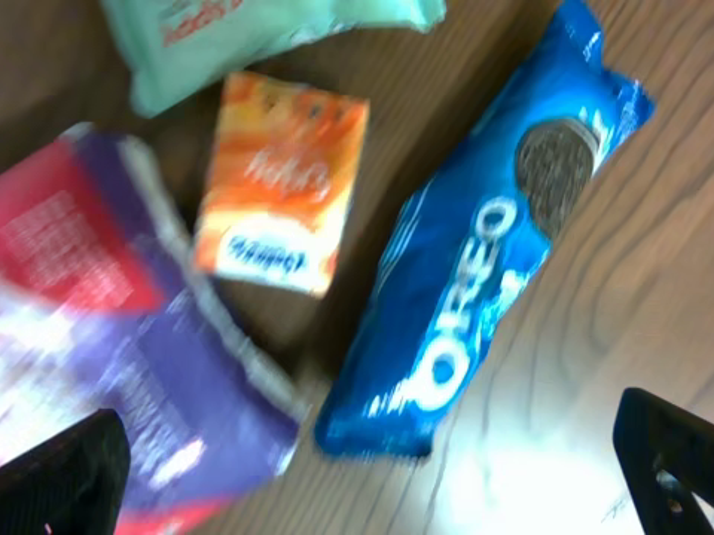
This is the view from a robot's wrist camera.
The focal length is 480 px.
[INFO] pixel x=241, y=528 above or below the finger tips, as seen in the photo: below
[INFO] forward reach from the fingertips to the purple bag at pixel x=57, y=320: 5.3 cm
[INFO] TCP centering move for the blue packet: 3.8 cm to the right; 0.5 cm up
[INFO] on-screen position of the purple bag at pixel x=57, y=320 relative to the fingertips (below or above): above
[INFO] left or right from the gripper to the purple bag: left
